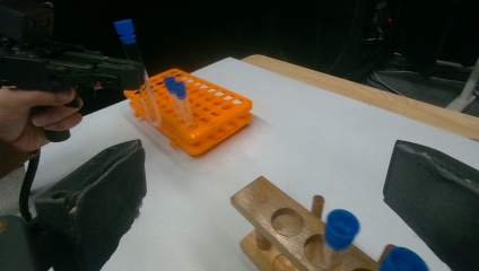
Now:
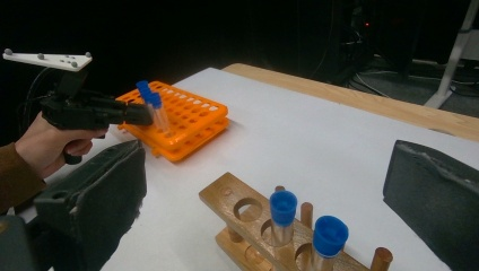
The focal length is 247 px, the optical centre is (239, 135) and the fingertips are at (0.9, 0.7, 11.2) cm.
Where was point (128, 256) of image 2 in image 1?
[145, 255]
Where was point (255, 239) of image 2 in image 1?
[291, 251]
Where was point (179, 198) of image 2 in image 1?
[199, 195]
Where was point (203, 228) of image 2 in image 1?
[226, 231]
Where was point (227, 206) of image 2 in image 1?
[263, 215]
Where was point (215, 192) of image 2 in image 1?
[248, 198]
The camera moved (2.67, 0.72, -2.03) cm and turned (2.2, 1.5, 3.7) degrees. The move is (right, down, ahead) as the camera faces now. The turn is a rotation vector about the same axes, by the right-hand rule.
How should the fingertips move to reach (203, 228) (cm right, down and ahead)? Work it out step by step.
Match in image 1: (226, 231)
Lens distortion: small
Corrected for the turn = (226, 231) rotated by (-2.2, -1.5, -3.7) degrees = (226, 243)
Disparity in x = 226 − 203 = 23 px
Pixels from centre = 226 − 239 = -13 px
Depth = (focal length × move right − pixels from centre × move ahead) ÷ disparity = (247 × 2.67 − (-13) × (-2.03)) ÷ 23 = (659.49 − 26.39) ÷ 23 = 633.1 ÷ 23 = 27.5 cm
Right of the camera ≈ -3.9 cm
Down from the camera ≈ 10.5 cm
From the fingertips = (right, down, depth) − fingertips = (-3.9, 10.5, 27.5) − (0.9, 0.7, 11.2) = (-4.8, 9.8, 16.3) cm
Would the fingertips close on that exact spot? no
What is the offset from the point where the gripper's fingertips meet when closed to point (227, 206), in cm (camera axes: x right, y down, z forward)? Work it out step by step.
Match in image 1: (263, 215)
Lens distortion: small
Corrected for the turn = (263, 215) rotated by (-2.2, -1.5, -3.7) degrees = (262, 224)
Disparity in x = 262 − 227 = 35 px
Pixels from centre = 262 − 239 = 23 px
Depth = (focal length × move right − pixels from centre × move ahead) ÷ disparity = (247 × 2.67 − 23 × (-2.03)) ÷ 35 = (659.49 − (-46.69)) ÷ 35 = 706.18 ÷ 35 = 20.2 cm
Right of the camera = (x − centre x) × depth ÷ focal length = (227 − 239) × 20.2 ÷ 247 = -1.0 cm
Down from the camera = (y − centre y) × depth ÷ focal length = (206 − 135) × 20.2 ÷ 247 = 5.8 cm
From the fingertips = (right, down, depth) − fingertips = (-1.0, 5.8, 20.2) − (0.9, 0.7, 11.2) = (-1.9, 5.1, 9.0) cm
Would the fingertips close on that exact spot? no
